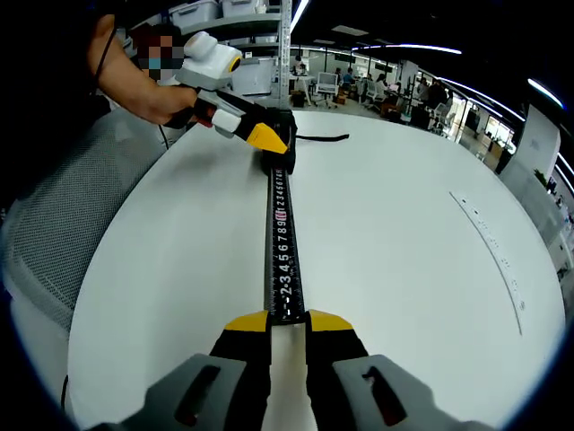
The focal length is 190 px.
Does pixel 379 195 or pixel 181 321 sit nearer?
pixel 181 321

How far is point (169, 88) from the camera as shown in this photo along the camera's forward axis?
0.552 feet

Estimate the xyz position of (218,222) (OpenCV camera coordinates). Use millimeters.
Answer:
(-78, 1, 196)

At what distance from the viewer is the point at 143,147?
298mm

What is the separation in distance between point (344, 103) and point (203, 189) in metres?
5.086

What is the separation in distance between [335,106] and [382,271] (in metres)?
4.645

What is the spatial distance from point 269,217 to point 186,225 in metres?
0.095

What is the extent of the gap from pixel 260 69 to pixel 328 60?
5.106m

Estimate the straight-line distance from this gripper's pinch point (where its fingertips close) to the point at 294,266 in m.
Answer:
0.034

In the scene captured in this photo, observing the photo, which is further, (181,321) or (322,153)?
(322,153)

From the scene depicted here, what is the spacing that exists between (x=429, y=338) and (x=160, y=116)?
15.80 inches

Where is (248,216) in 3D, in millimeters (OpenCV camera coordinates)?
(-44, -5, 203)

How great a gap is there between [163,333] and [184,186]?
20.5cm

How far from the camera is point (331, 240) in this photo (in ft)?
0.601

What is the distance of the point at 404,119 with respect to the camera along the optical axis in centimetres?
338.4

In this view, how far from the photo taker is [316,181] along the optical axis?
252 mm

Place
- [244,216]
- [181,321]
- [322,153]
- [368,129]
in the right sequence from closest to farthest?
[181,321] < [244,216] < [322,153] < [368,129]

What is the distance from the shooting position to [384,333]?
0.116 metres

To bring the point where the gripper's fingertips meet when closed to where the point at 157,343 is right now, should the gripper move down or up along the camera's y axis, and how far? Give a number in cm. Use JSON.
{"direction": "down", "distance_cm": 3.6}

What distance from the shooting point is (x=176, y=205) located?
0.216 metres

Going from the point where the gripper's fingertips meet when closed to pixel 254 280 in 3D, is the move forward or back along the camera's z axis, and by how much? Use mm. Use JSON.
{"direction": "forward", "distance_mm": 25}

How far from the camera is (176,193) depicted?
0.233m

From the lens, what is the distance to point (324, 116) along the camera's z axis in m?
0.517

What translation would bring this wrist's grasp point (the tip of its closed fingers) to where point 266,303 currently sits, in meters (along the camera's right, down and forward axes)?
(-0.022, 0.002, 0.010)

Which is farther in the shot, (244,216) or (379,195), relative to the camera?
(379,195)

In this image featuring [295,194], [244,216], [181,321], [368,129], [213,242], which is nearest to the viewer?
[181,321]

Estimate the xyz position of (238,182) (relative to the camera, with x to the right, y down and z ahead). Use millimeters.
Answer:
(-71, -53, 248)
